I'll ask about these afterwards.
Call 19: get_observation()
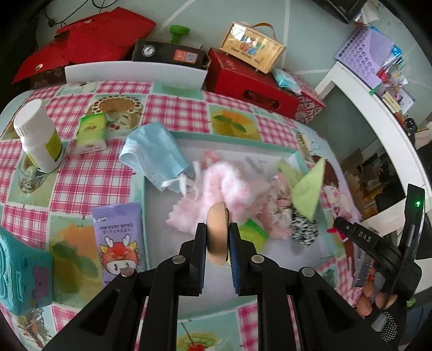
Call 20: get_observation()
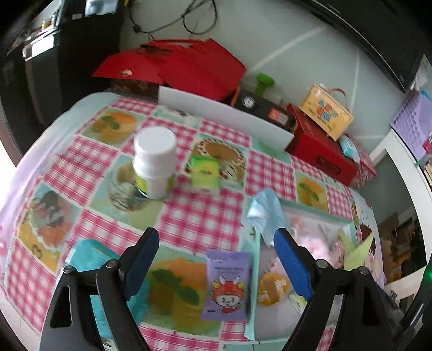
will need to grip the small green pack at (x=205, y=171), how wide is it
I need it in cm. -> Best guess: 4.7 cm.
